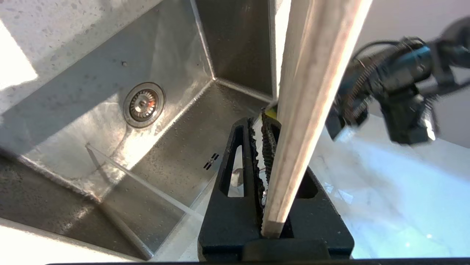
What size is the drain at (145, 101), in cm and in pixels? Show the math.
True span ≈ 11.6 cm
Edges: (129, 124), (158, 85)
Apparent span = √((158 - 129)² + (124 - 85)²) = 49 px
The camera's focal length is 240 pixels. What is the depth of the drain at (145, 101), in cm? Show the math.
Depth = focal length · true span / apparent span = 240 · 11.6 / 49 = 56.8 cm
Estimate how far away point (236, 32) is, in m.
0.56
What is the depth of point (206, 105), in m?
0.69
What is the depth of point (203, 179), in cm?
57.3
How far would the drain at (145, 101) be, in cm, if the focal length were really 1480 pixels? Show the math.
Depth = focal length · true span / apparent span = 1480 · 11.6 / 49 = 350.4 cm
